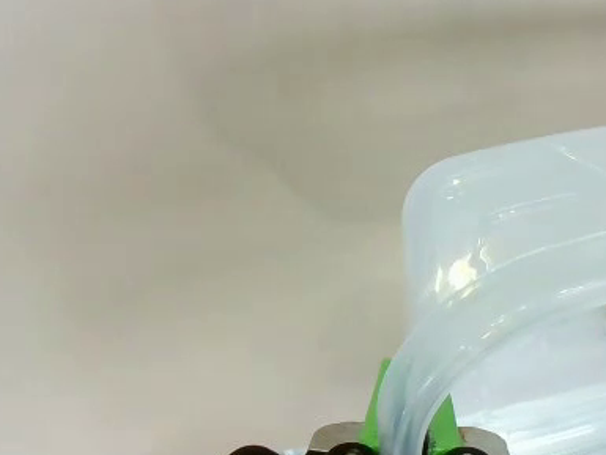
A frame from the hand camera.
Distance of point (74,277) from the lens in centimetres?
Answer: Roughly 32.9 centimetres
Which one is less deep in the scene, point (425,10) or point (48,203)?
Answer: Point (425,10)
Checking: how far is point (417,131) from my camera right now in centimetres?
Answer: Roughly 28.7 centimetres
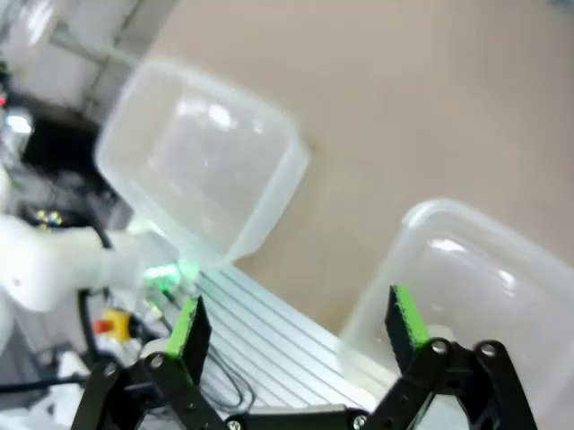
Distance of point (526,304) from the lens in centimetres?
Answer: Roughly 30.8 centimetres
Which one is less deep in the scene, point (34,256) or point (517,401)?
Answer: Point (517,401)
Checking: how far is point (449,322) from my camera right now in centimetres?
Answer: Roughly 34.5 centimetres
